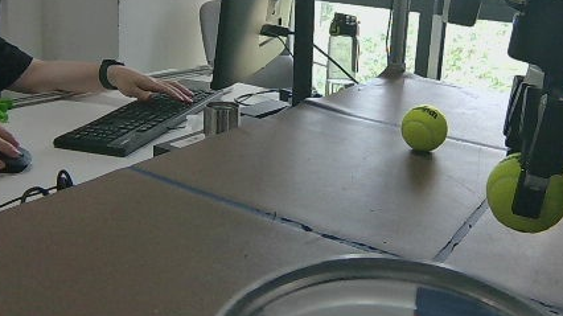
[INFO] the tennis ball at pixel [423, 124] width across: 0.065m
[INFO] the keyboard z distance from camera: 1.206m
